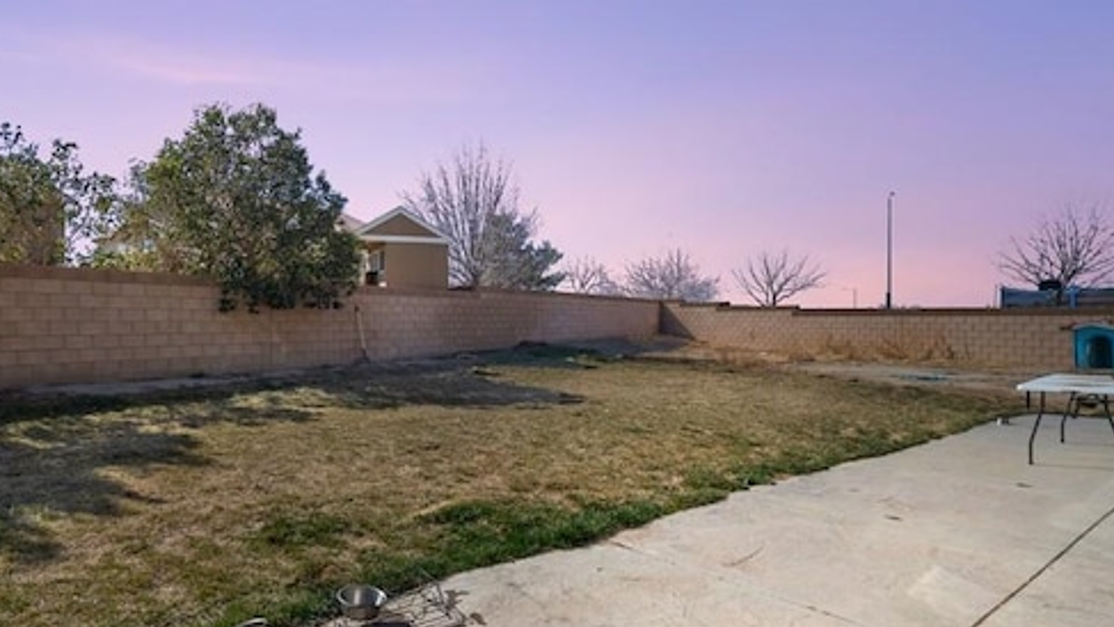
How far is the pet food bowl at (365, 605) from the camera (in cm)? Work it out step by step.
Edges: (336, 599), (387, 599)
Real size ≈ 21.4 cm
Size in the image = 387 − 336 = 51 px
Focal length ≈ 670 px
Distance from the camera = focal length × real size / size in the image = 670 × 21.4 / 51 = 281.1 cm
